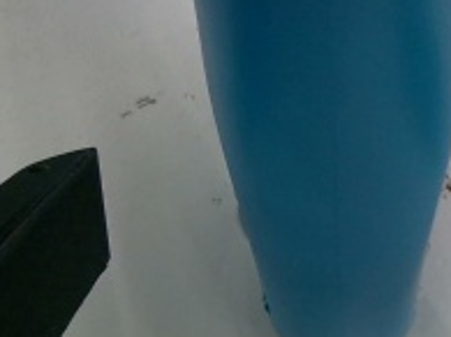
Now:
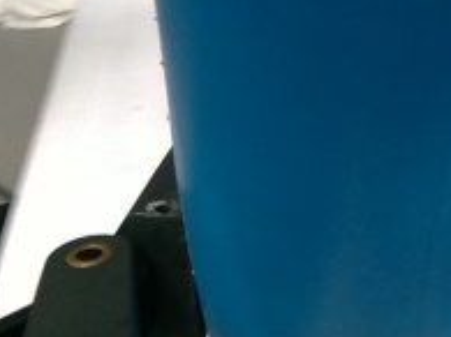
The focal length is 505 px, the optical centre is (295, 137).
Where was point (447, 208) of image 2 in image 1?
moved
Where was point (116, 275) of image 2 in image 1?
on the gripper
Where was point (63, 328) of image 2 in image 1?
on the gripper
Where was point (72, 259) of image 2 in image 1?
on the gripper
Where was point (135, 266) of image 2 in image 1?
on the gripper
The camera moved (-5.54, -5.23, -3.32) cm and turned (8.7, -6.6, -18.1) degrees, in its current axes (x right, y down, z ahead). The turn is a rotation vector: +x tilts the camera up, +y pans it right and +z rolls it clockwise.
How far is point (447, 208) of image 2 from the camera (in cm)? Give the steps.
Match in image 1: it moved, so can't triangulate
Estimated depth ≈ 5.0 cm
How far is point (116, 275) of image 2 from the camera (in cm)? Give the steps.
Match in image 1: it moves with the camera, so can't triangulate
Estimated depth ≈ 6.8 cm
